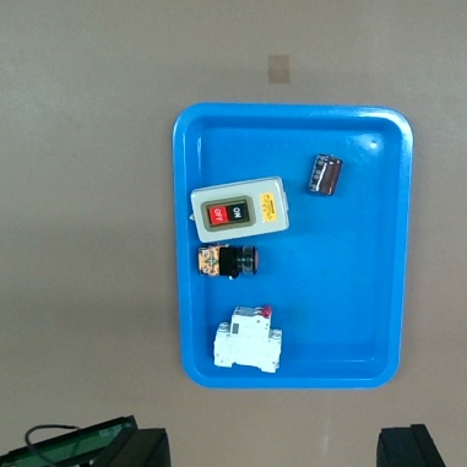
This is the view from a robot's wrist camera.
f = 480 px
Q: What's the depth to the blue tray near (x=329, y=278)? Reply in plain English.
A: Relative to the camera, the blue tray near (x=329, y=278) sits at a depth of 58.4 centimetres.
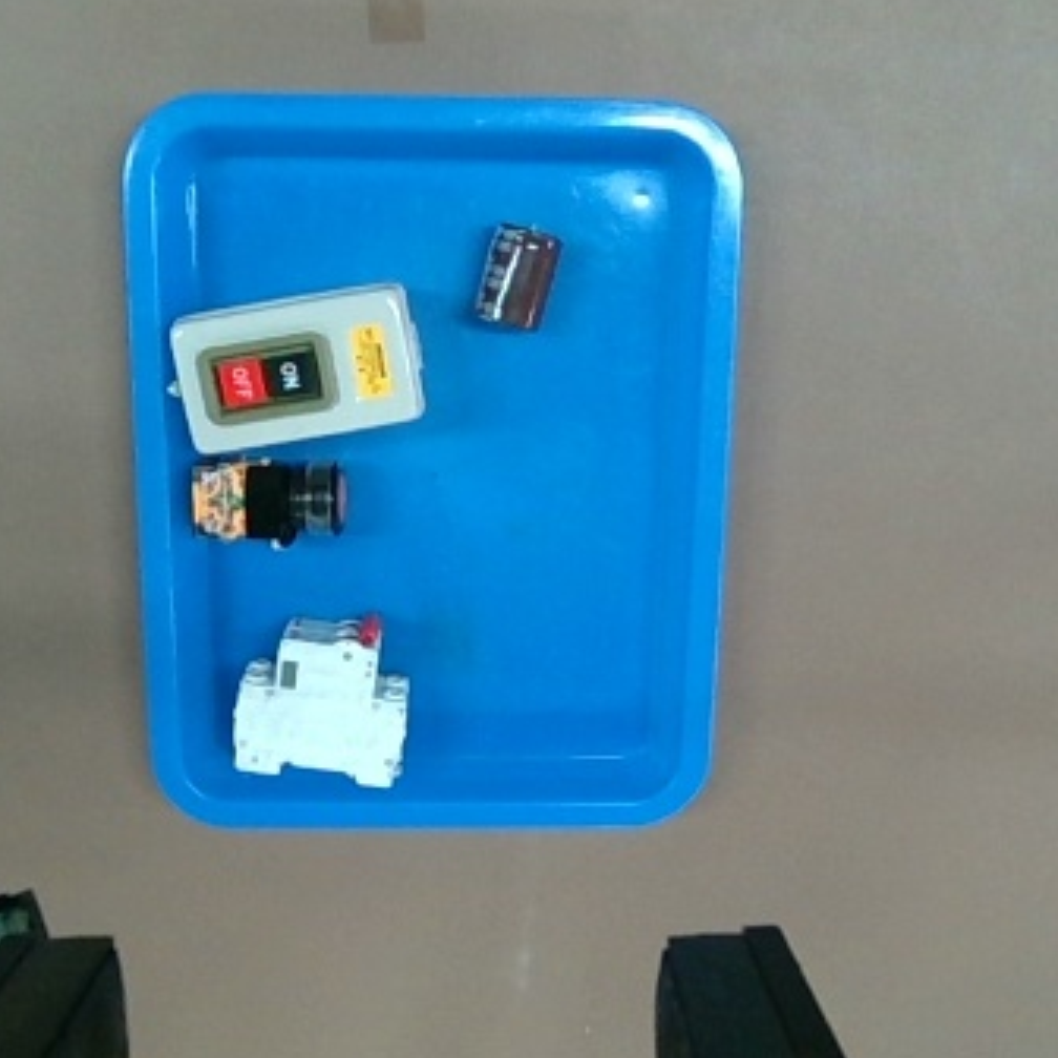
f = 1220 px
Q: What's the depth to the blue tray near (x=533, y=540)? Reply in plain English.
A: Relative to the camera, the blue tray near (x=533, y=540) sits at a depth of 58.4 centimetres.
